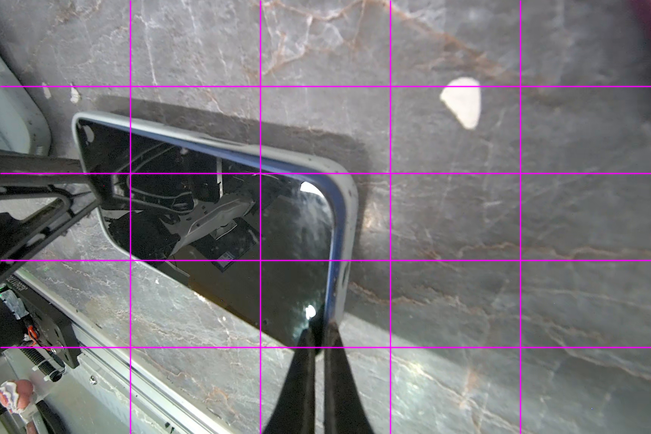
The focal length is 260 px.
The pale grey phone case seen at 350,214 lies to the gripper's right.
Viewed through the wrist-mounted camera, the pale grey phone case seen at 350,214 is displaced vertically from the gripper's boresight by two inches up.
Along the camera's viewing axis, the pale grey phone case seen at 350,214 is three inches out.
